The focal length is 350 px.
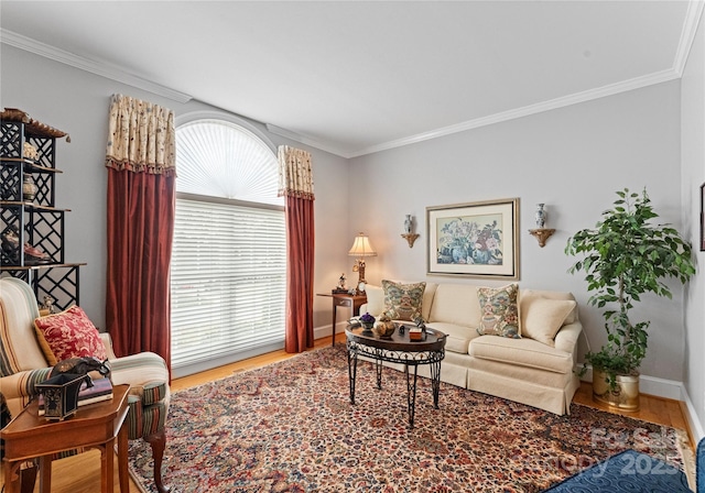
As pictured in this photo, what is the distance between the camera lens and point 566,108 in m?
3.67

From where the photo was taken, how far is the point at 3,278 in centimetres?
211

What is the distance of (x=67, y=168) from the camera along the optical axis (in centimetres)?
290

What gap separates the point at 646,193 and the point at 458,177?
187 centimetres

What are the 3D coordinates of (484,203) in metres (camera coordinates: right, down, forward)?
(1.57, -0.52, 4.21)

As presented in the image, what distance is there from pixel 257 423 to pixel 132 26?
119 inches

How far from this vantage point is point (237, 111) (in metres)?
4.05

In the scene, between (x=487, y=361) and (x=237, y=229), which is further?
(x=237, y=229)

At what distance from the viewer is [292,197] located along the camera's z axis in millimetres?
4598

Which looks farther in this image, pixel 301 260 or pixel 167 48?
pixel 301 260

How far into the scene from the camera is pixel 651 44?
270 cm

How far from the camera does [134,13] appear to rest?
2357 millimetres

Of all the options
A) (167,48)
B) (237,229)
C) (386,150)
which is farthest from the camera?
(386,150)

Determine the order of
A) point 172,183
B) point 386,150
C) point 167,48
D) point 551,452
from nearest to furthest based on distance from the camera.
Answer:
point 551,452, point 167,48, point 172,183, point 386,150

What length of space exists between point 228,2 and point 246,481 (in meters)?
2.91

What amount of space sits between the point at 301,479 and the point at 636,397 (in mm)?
2746

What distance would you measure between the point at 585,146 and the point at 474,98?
47.8 inches

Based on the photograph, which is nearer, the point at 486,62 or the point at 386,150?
the point at 486,62

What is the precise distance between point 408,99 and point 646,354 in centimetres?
331

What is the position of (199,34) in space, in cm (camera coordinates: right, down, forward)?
(-112, -155, 258)

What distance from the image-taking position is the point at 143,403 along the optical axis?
192cm

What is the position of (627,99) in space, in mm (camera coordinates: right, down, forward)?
(2593, -1388, 3324)

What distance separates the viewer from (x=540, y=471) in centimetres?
207
